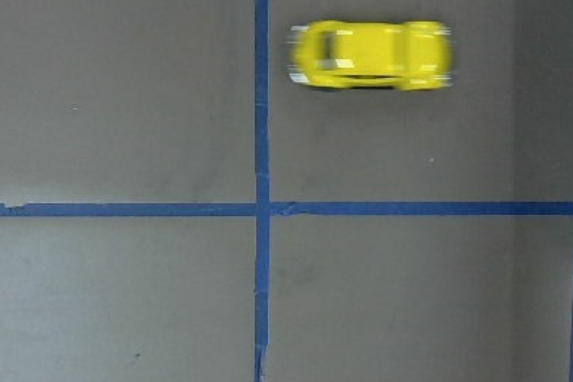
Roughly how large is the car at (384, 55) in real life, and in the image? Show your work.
Actual span ≈ 11.6 cm
Edges: (291, 55), (451, 55)
Span in pixels = 451 - 291 = 160 px
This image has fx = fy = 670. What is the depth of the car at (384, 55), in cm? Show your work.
Depth = focal length × actual span / span in pixels = 670 × 11.6 / 160 = 48.6 cm
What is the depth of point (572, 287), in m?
0.502
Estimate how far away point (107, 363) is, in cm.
50.3
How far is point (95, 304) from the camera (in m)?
0.500
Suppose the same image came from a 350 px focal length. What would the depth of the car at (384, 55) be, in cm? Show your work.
Depth = focal length × actual span / span in pixels = 350 × 11.6 / 160 = 25.4 cm
